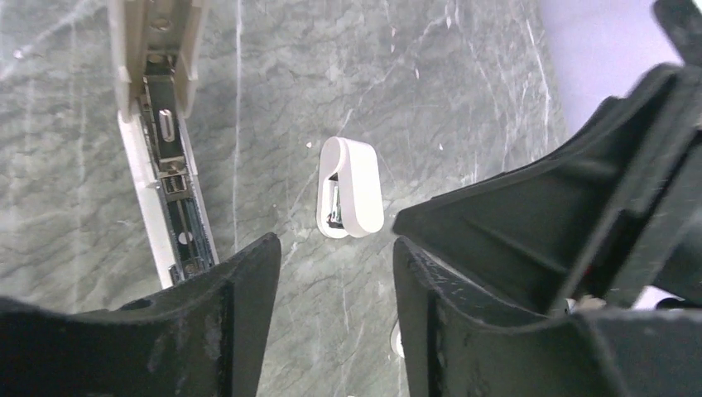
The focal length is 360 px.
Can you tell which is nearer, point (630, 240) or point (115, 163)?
point (630, 240)

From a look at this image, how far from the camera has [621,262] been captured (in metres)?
0.134

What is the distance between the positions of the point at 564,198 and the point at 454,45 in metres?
0.250

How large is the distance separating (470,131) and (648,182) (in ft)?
0.780

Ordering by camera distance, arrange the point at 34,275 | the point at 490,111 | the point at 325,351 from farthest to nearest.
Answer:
the point at 490,111 → the point at 325,351 → the point at 34,275

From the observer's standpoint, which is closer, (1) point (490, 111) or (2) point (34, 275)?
(2) point (34, 275)

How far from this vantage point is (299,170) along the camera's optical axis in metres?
0.237

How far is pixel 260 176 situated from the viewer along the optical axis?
22.1 centimetres

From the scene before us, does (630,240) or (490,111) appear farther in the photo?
(490,111)

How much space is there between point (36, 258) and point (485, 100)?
0.373m

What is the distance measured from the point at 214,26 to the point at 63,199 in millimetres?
124

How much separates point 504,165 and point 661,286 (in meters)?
0.249

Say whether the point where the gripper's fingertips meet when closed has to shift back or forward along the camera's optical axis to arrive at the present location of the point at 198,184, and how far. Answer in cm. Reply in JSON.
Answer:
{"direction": "forward", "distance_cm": 4.0}

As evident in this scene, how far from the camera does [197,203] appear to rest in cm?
17.3

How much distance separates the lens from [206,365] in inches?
2.83

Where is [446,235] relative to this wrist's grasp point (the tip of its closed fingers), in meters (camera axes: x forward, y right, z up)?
(0.016, 0.051, 0.001)

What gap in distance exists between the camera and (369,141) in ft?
0.897

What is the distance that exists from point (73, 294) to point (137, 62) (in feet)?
0.366

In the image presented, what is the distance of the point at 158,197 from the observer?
164 mm

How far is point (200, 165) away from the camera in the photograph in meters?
0.201

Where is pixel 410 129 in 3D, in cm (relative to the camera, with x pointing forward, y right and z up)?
(30.0, 5.0, 6.0)

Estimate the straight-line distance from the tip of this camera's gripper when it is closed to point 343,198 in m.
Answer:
0.075

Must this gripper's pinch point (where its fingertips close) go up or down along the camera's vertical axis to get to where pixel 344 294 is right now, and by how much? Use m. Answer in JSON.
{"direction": "down", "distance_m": 0.049}

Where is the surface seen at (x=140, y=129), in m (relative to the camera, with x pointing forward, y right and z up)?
(0.159, -0.094, 0.032)

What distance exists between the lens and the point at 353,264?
258 millimetres

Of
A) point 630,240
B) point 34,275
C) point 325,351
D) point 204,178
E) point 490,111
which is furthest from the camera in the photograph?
point 490,111

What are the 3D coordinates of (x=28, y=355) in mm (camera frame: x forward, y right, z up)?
(36, -33, -16)
